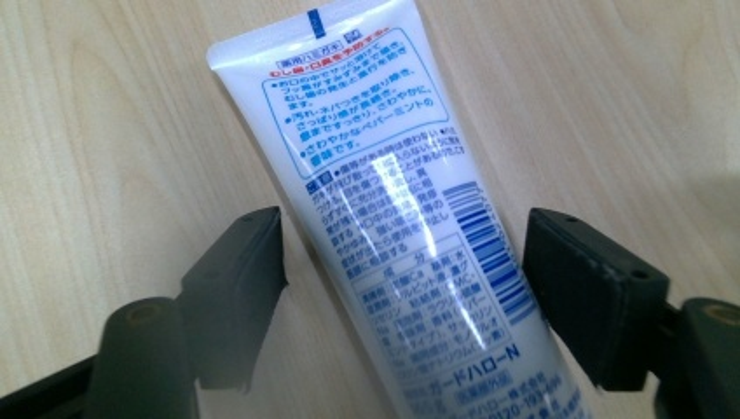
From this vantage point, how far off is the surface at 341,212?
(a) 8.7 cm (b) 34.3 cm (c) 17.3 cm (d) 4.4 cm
a
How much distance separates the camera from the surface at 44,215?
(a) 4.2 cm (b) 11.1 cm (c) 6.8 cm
b
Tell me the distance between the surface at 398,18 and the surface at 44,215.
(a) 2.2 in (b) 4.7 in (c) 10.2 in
b
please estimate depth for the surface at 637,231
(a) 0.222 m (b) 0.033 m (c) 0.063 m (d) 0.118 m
d
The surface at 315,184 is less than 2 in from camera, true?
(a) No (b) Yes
a
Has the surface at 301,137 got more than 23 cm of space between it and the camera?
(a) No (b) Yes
a
